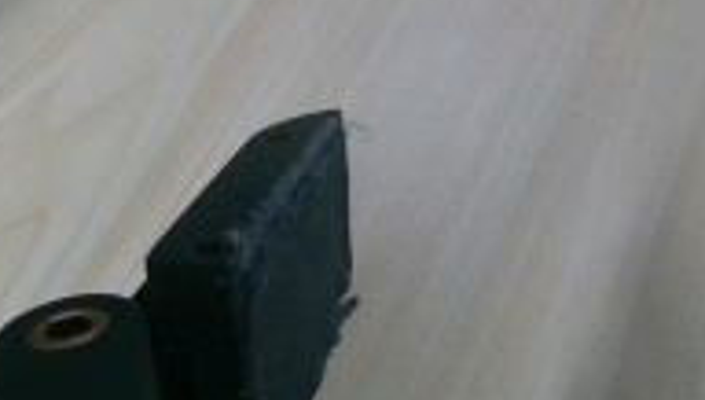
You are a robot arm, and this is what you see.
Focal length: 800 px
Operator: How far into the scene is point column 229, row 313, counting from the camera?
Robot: About 7.4 cm.
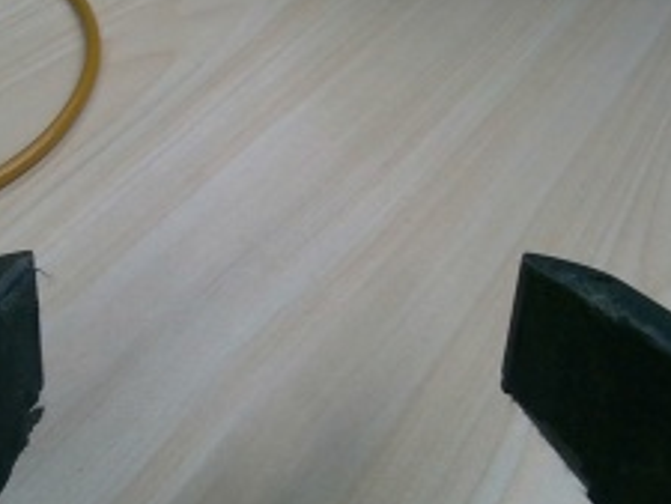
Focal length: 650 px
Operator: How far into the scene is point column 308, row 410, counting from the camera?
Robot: About 15.8 cm.
